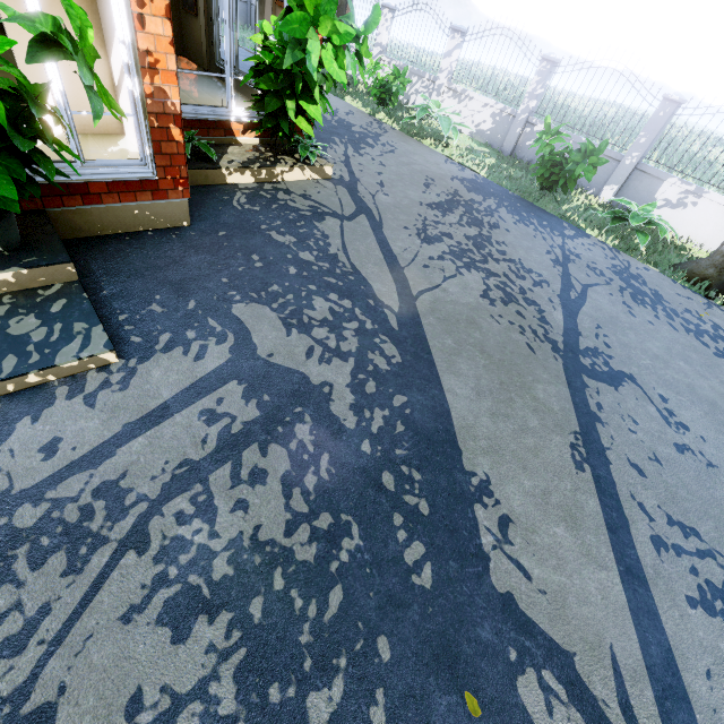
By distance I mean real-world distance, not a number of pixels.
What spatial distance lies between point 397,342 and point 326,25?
13.2 ft

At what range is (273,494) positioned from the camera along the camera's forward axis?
250 cm

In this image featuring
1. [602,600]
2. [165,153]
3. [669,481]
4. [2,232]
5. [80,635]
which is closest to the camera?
[80,635]

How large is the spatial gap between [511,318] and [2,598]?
5173 millimetres

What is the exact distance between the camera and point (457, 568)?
2.44m

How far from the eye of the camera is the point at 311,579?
2.20 m

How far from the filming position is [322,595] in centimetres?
216

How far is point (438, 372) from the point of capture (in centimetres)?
376

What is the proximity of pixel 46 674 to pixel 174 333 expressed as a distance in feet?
7.83

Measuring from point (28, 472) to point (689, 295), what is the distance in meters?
9.66

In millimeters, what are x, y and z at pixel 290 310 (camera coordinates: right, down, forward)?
(-777, -557, 3916)

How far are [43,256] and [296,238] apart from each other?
2.77m

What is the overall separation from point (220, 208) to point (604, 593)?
19.4 ft

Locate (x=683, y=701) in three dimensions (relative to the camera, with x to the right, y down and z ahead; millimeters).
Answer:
(1950, 2060, 2193)

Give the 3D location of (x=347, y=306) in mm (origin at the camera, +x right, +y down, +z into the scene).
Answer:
(-164, -650, 4203)

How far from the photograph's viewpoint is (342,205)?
20.2 feet

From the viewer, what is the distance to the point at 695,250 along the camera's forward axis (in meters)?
8.47

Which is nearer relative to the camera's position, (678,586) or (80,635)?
(80,635)

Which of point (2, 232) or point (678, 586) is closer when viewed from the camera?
point (678, 586)

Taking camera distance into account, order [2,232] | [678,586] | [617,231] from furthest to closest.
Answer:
[617,231] → [2,232] → [678,586]

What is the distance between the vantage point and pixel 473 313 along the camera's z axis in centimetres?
470

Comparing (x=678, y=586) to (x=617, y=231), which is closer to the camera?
(x=678, y=586)

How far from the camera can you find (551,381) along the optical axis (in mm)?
4078
